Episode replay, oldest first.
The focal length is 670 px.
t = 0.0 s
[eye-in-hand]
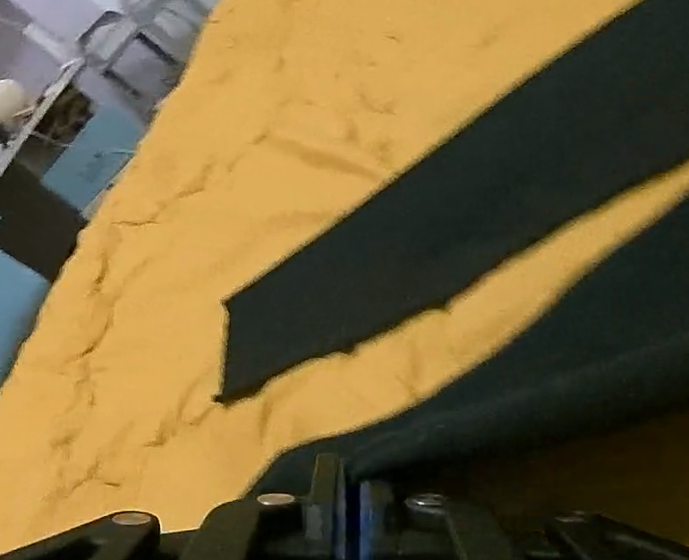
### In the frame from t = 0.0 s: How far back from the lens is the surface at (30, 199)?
The surface at (30, 199) sits about 207.8 cm away.

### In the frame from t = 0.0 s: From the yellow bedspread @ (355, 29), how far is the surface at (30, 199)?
~175.1 cm

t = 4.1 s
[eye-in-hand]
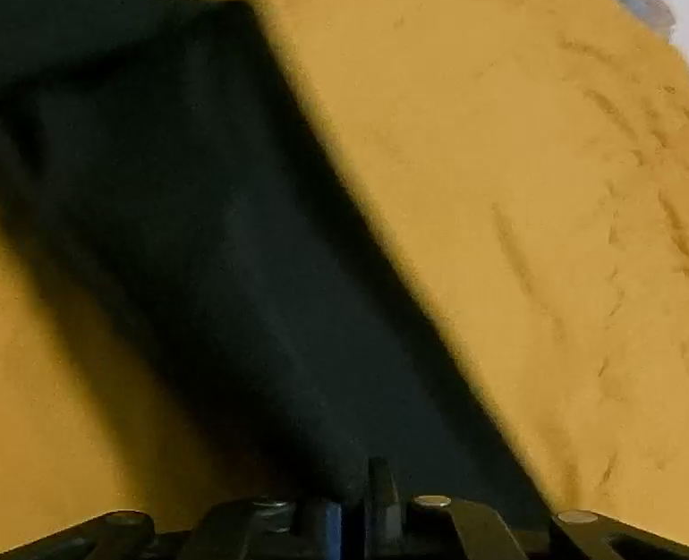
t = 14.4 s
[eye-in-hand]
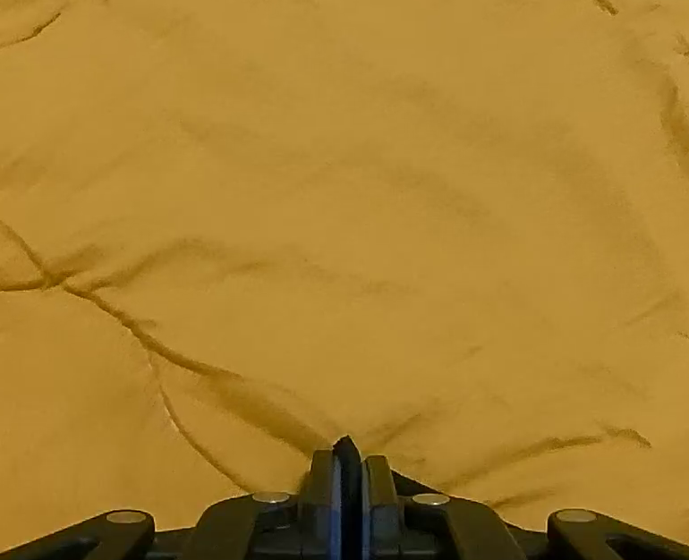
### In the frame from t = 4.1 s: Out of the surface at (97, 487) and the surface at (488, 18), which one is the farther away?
Looks like the surface at (488, 18).

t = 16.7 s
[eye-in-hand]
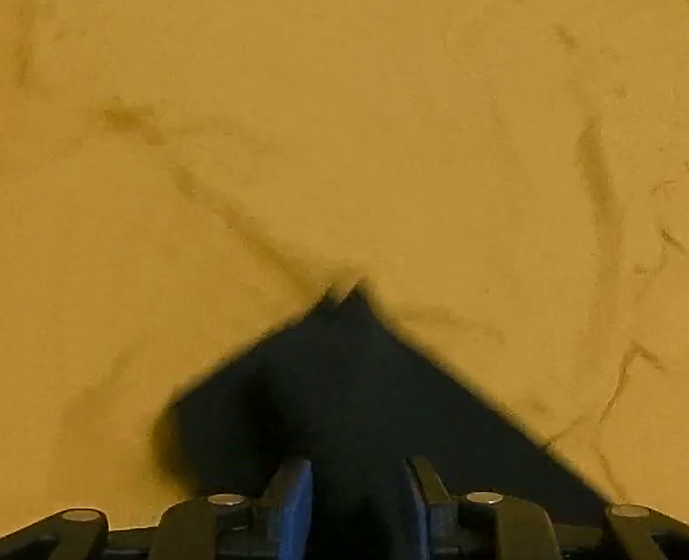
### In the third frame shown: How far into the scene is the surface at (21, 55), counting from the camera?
The camera is 23.3 cm from the surface at (21, 55).

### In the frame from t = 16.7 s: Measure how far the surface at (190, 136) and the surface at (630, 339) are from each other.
I'd say 22.9 cm.

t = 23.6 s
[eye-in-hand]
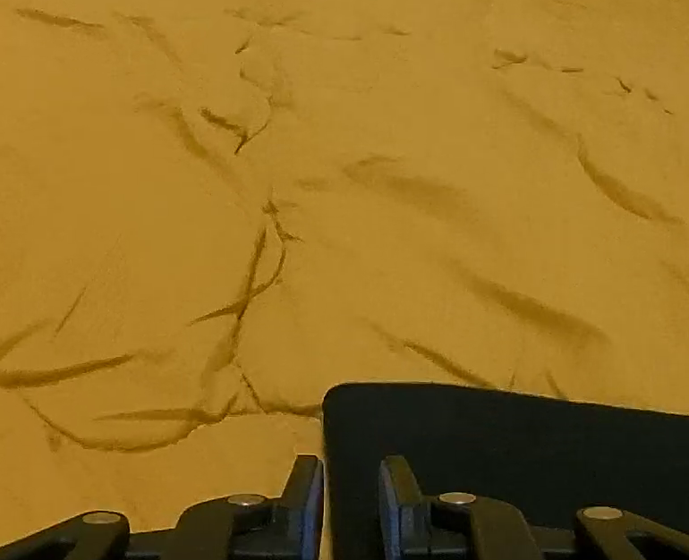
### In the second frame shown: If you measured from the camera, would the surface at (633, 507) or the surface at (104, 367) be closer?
Should be the surface at (104, 367).

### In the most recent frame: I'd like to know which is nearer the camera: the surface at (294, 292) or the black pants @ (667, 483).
The black pants @ (667, 483), by the look of it.

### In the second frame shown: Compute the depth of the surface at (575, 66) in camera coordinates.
Somewhere near 100.8 cm.

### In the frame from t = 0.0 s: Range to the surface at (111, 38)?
The surface at (111, 38) sits about 169.6 cm away.

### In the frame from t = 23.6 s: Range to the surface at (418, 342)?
Approximately 25.3 cm.

